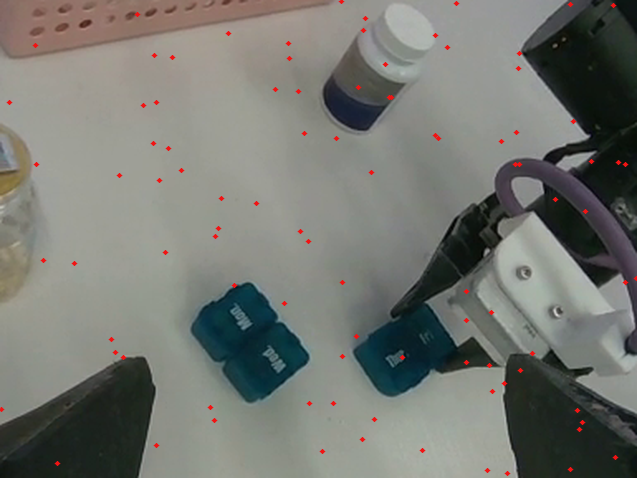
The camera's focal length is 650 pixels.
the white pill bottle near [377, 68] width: 46 millimetres
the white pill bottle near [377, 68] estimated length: 92 millimetres
